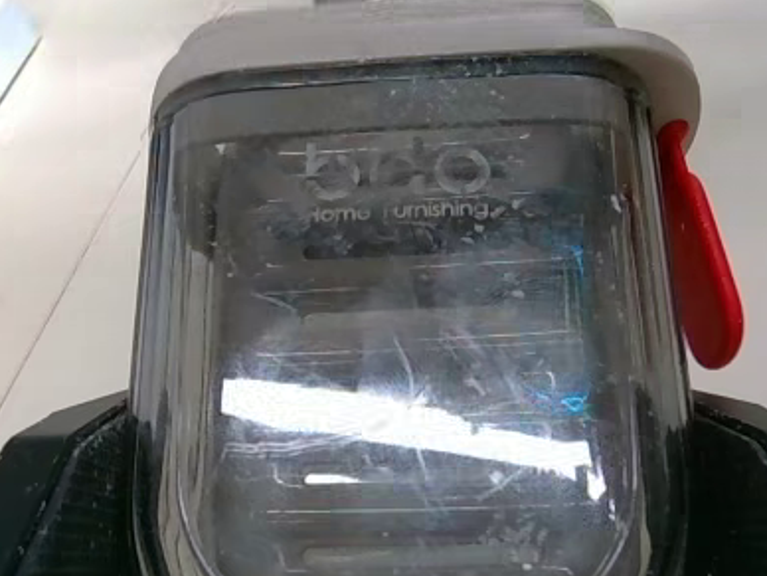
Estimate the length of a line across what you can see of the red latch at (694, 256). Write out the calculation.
Physical size ~ 3.0 cm
Opposite edges: (658, 140), (727, 363)
Apparent size = sqrt((727 - 658)**2 + (363 - 140)**2) = 233 px
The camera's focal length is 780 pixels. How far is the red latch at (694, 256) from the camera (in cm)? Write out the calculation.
Distance = focal length * physical size / apparent size = 780 * 3.0 / 233 = 10.0 cm
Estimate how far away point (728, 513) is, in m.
0.080
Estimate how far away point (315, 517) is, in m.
0.085
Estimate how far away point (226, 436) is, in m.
0.088
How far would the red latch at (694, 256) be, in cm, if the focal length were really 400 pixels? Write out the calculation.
Distance = focal length * physical size / apparent size = 400 * 3.0 / 233 = 5.2 cm
